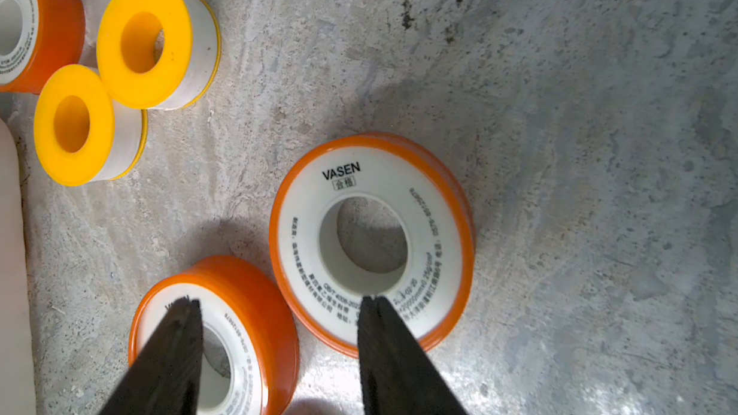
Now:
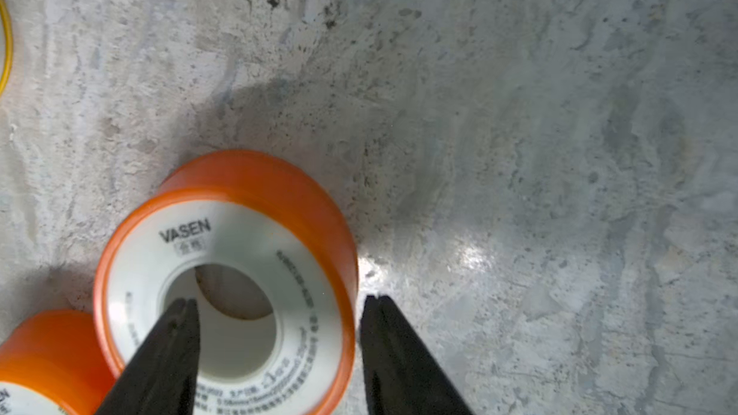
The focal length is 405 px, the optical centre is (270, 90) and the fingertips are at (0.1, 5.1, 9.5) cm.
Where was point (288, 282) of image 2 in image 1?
[418, 214]
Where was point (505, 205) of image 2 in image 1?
[605, 188]
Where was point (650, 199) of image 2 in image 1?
out of view
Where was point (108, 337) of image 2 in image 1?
[275, 254]
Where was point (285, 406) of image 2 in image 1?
[413, 323]
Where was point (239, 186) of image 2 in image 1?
[380, 140]
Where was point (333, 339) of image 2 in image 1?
[454, 264]
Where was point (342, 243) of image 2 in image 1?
[460, 198]
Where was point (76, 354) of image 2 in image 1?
[240, 277]
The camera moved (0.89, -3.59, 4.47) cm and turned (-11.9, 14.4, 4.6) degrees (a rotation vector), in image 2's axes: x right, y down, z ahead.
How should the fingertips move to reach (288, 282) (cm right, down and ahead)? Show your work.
In image 1: (418, 214)
Lens distortion: small
Without the rotation = (418, 214) rotated by (11.9, -14.4, -4.6) degrees = (312, 115)
Disparity in y = 115 - 282 = -167 px
Pixels from centre = 115 - 90 = 25 px
Depth = (focal length × move down - pixels from centre × move ahead) / disparity = (405 × (-3.59) - 25 × 4.47) / (-167) = (-1453.95 - 111.75) / (-167) = -1565.7 / (-167) = 9.4 cm
Right of the camera ≈ 0.4 cm
Down from the camera ≈ 4.1 cm
Offset = (right, down, depth) - fingertips = (0.4, 4.1, 9.4) - (0.1, 5.1, 9.5) = (0.3, -1.0, -0.1) cm
Between the fingers? yes
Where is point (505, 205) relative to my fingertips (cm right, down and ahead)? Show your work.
In image 1: (605, 188)
Lens distortion: small
Without the rotation = (605, 188) rotated by (11.9, -14.4, -4.6) degrees = (458, 75)
Disparity in y = 75 - 205 = -130 px
Pixels from centre = 75 - 90 = -15 px
Depth = (focal length × move down - pixels from centre × move ahead) / disparity = (405 × (-3.59) - (-15) × 4.47) / (-130) = (-1453.95 - (-67.05)) / (-130) = -1386.9 / (-130) = 10.7 cm
Right of the camera ≈ 6.2 cm
Down from the camera ≈ 2.8 cm
Offset = (right, down, depth) - fingertips = (6.2, 2.8, 10.7) - (0.1, 5.1, 9.5) = (6.1, -2.3, 1.2) cm
Between the fingers? no
